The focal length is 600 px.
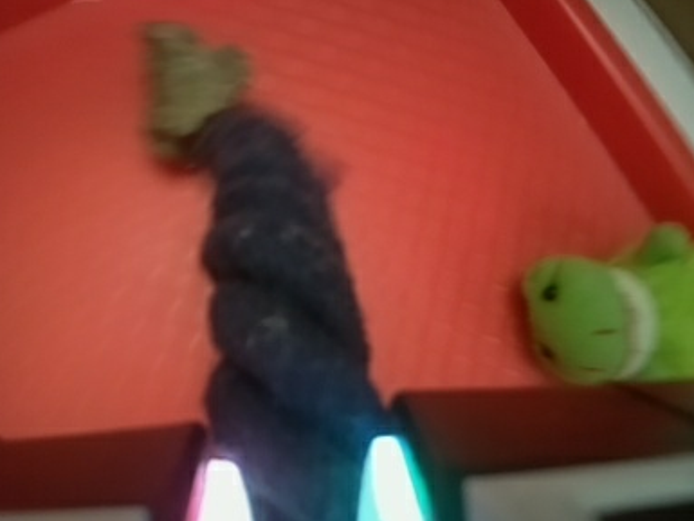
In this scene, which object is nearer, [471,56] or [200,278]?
[200,278]

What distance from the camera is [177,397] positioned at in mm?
160

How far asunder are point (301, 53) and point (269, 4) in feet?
0.066

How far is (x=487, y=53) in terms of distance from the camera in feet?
0.655

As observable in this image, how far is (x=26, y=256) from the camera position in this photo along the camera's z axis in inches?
6.24

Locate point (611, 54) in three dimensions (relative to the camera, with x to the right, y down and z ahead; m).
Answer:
(0.084, -0.065, 0.188)

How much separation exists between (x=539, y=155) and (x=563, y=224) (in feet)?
0.077

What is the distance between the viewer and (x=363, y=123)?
0.611 ft

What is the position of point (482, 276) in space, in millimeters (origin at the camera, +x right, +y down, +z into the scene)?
(41, 5, 184)

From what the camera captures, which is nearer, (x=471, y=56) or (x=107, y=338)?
(x=107, y=338)

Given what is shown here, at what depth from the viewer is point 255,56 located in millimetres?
183

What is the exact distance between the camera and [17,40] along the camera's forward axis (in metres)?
0.170

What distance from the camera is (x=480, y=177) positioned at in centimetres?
19.0

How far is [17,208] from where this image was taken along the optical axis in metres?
0.160

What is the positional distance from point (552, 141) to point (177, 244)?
12.5cm

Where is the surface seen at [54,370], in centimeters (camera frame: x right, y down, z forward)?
(-7.8, 3.0, 15.5)

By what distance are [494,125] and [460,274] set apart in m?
0.052

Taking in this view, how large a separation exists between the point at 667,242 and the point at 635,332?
0.091 feet

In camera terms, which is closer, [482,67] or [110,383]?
[110,383]

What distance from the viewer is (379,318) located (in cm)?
17.5

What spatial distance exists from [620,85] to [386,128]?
0.075 metres
